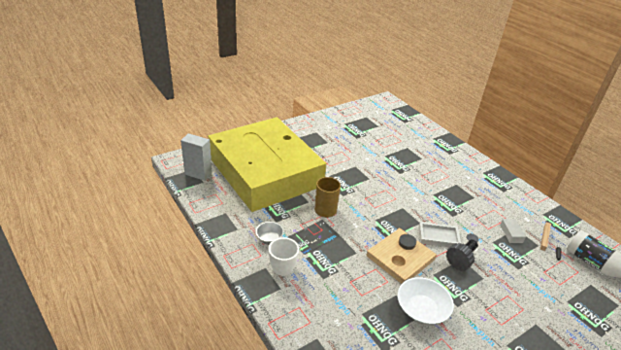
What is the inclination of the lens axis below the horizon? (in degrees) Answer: about 38°
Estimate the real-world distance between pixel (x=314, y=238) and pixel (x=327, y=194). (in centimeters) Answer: about 8.6 cm
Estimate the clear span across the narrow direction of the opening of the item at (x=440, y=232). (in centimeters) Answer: about 3.9 cm
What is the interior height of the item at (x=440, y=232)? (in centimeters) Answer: about 0.8 cm
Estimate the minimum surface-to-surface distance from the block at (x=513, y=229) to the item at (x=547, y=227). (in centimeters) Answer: about 3.1 cm
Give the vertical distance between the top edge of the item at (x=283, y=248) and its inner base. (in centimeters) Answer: about 4.7 cm
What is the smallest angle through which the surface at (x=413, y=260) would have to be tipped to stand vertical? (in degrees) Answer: about 90°
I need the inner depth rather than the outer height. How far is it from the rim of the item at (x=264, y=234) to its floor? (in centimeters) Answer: about 1.6 cm
